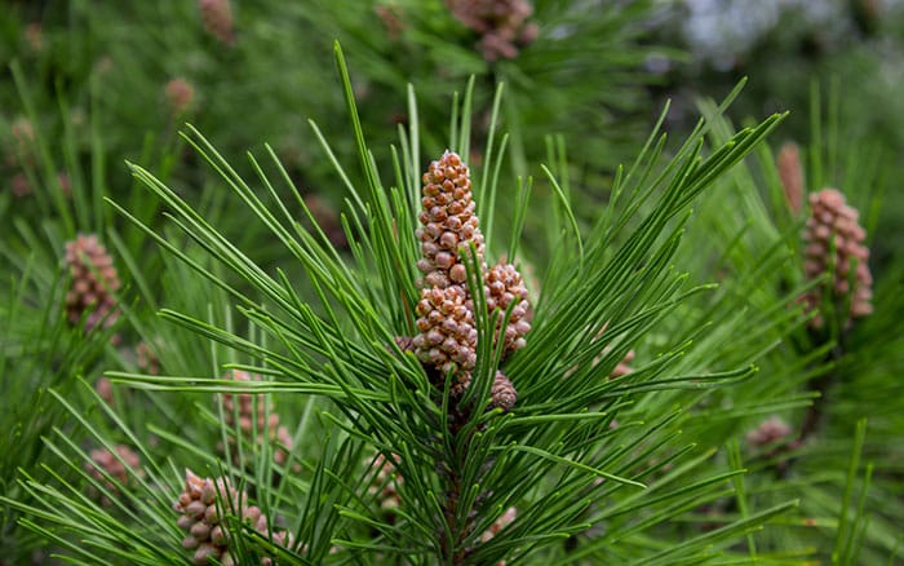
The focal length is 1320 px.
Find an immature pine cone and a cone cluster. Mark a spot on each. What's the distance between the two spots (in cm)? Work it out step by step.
Immature pine cone: at (845, 257), depth ≈ 44.3 cm
Cone cluster: at (452, 287), depth ≈ 29.8 cm
Gap in the image plane ≈ 13.2 cm
Depth gap = 44.3 - 29.8 = 14.5 cm
Straight-line distance = √(gap in the image plane² + depth gap²) = √(13.2² + 14.5²) = 19.6 cm
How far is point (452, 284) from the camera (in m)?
0.302
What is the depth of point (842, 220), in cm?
43.8
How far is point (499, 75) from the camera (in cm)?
54.4
